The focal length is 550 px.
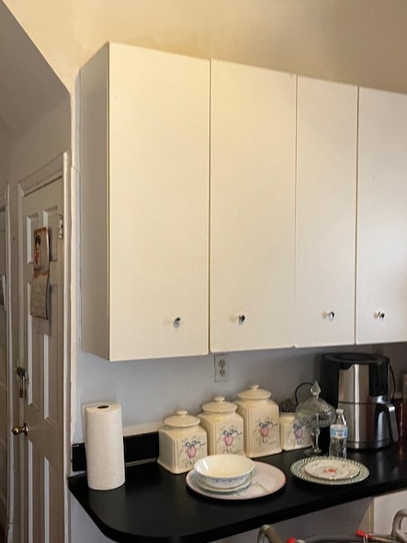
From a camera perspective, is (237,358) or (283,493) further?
(237,358)

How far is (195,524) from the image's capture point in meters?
1.52

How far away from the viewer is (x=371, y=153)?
2.08 meters

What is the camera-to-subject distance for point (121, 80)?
1.62 meters

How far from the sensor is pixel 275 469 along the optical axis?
6.16 ft

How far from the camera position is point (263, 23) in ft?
7.18

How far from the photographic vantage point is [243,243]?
182 centimetres

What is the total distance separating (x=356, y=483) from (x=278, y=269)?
749mm

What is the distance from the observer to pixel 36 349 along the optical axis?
2280 mm

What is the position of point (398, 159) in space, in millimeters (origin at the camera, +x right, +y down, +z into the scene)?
(750, -431, 2138)

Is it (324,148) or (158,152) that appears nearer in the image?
(158,152)

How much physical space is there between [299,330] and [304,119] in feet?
2.43

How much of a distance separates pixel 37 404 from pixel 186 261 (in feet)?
3.35

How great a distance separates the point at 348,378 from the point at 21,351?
4.76 ft

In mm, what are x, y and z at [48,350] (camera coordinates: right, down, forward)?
(-610, 311, 2127)

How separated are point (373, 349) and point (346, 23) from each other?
142 centimetres

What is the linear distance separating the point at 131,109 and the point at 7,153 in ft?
4.41

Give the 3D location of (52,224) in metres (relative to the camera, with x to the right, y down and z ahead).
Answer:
(-0.56, -0.17, 2.02)

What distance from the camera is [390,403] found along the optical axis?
2.15 m

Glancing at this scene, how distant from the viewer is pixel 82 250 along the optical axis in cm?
184
